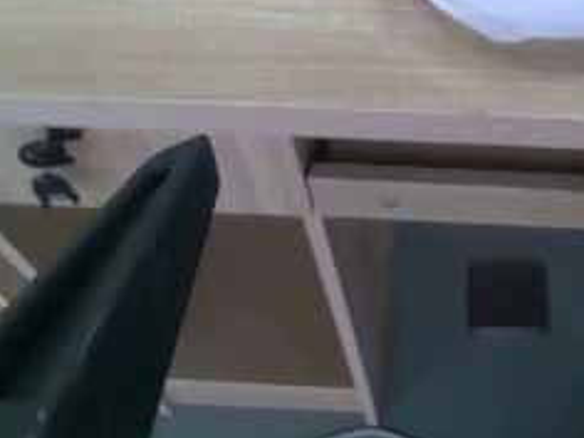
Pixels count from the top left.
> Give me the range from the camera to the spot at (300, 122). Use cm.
I'd estimate 47.4 cm.
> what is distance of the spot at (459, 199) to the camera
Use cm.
That's 55.2 cm.
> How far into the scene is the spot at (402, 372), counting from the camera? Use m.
Maybe 1.123 m.
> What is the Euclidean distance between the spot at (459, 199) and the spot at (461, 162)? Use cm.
Roughly 2.6 cm.
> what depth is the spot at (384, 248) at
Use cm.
It's roughly 108.2 cm from the lens.
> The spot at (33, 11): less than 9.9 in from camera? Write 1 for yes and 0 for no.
0
